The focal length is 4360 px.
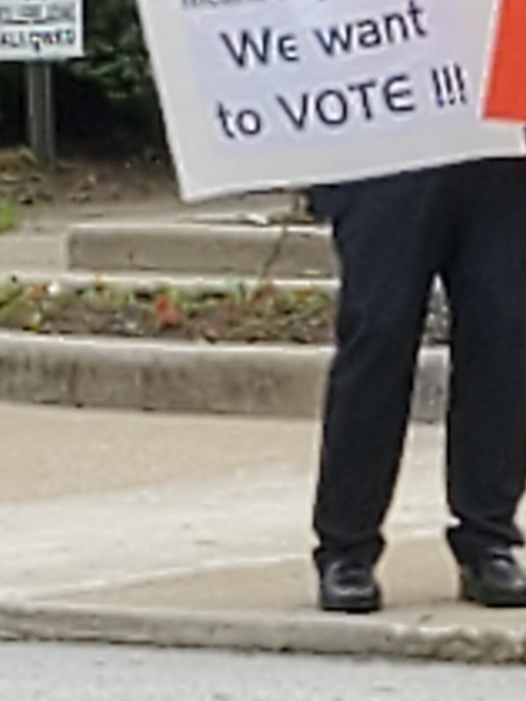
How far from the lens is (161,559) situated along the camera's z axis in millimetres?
11256

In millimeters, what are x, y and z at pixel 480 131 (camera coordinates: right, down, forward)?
(500, -503, 10015)

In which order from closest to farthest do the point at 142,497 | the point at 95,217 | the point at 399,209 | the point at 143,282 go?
the point at 399,209 → the point at 142,497 → the point at 143,282 → the point at 95,217

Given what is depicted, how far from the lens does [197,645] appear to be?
1026 cm

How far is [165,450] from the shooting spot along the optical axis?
13170 millimetres

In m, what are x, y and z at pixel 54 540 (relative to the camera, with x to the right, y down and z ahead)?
(-0.56, 0.51, 11.69)

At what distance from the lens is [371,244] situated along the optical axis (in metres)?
9.97

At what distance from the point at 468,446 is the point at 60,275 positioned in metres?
6.98

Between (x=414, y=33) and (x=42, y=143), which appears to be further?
(x=42, y=143)

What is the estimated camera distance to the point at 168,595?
10622 millimetres

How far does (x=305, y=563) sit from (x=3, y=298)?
443 cm

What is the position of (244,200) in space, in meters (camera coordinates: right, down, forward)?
(-0.09, -0.69, 20.12)

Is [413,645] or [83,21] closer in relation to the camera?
[413,645]

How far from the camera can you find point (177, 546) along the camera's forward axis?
1146 centimetres

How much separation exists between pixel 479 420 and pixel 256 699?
3.12 ft

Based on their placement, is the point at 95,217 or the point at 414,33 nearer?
the point at 414,33

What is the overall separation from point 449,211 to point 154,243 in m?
7.76

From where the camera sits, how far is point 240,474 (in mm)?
12741

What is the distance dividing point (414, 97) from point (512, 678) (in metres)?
1.37

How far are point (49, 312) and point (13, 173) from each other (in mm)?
7020

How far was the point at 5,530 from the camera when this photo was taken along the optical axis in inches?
469

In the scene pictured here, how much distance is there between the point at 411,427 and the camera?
13.4 metres

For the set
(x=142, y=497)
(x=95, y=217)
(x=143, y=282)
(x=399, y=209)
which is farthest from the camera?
(x=95, y=217)
